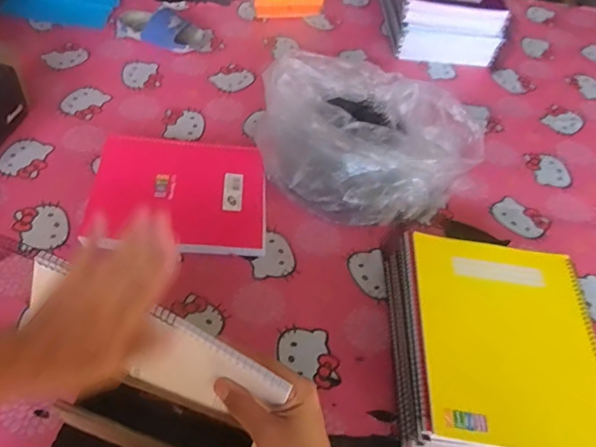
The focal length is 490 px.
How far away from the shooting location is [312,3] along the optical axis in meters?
1.104

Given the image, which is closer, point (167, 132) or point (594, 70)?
point (167, 132)

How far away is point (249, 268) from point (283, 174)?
151mm

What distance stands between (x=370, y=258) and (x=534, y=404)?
10.58 inches

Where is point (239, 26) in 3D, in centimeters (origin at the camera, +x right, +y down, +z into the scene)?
(-12.9, -42.8, 106.0)

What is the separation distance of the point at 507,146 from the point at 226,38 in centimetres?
59.1

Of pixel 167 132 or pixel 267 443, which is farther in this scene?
pixel 167 132

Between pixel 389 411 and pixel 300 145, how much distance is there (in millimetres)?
366

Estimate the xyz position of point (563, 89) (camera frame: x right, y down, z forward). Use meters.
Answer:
(0.555, -0.283, 1.097)

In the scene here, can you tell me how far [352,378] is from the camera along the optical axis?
1.986 ft

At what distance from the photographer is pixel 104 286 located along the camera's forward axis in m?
0.375

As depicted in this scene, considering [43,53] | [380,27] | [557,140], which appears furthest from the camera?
[380,27]

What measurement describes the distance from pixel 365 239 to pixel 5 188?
540mm

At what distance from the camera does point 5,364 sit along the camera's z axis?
1.168 ft

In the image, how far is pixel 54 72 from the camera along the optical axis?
2.837ft

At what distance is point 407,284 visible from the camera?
0.610 m

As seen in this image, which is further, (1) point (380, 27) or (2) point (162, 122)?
(1) point (380, 27)

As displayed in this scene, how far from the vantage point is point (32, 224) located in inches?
26.03

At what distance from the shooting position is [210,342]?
0.394 m

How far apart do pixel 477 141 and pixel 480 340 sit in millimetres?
317

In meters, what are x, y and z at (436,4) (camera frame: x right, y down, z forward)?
(0.265, -0.425, 0.985)

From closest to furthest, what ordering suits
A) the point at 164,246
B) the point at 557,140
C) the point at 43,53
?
1. the point at 164,246
2. the point at 43,53
3. the point at 557,140

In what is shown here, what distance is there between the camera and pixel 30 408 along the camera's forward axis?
1.682ft
